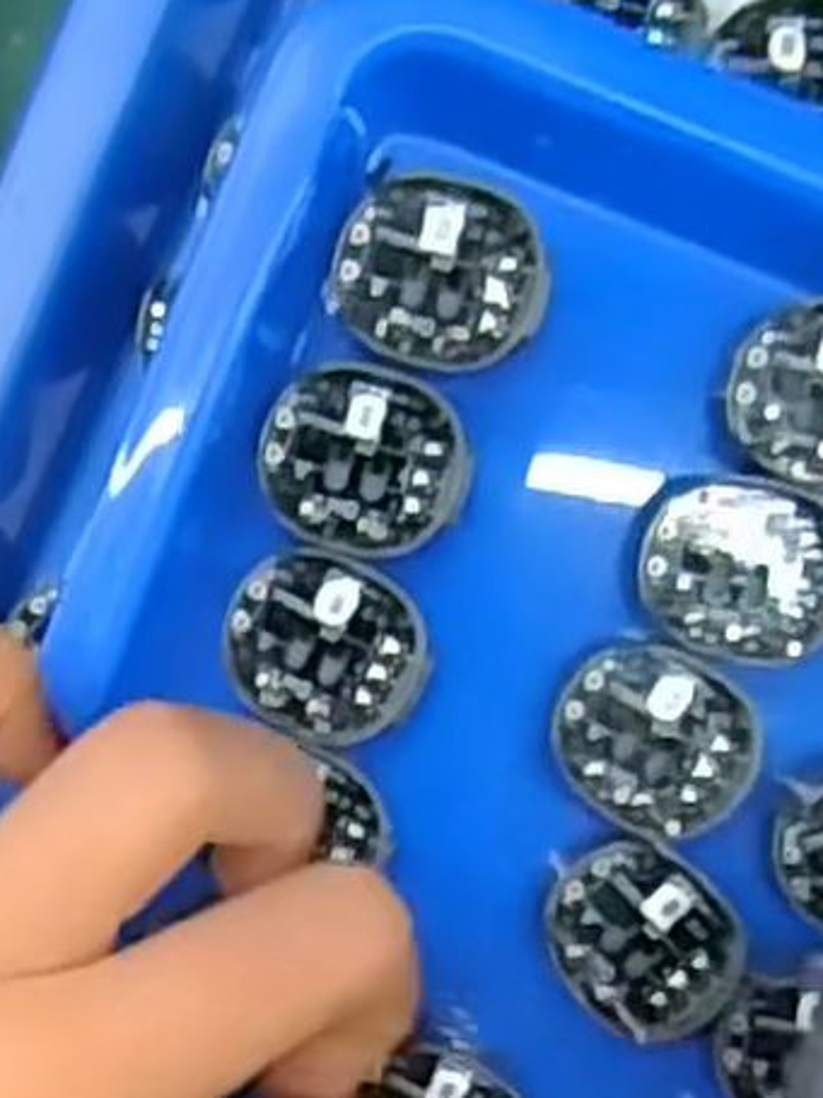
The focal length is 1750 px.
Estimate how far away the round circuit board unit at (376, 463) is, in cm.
24.1
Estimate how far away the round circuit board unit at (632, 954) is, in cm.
25.2
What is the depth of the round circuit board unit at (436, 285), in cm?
23.8
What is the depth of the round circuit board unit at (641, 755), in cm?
24.8
